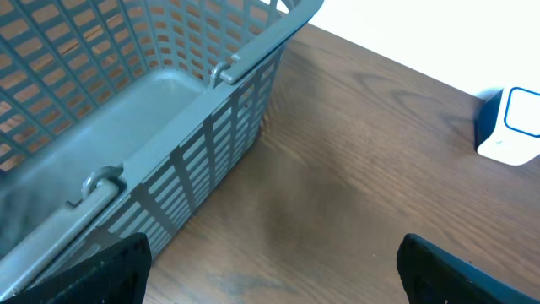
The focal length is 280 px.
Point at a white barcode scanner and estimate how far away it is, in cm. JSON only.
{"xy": [509, 117], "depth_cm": 47.7}
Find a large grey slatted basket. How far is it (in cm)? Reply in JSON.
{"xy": [137, 76], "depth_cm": 47.9}
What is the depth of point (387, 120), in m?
0.536
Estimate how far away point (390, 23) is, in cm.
56.9
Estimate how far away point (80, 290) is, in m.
0.063
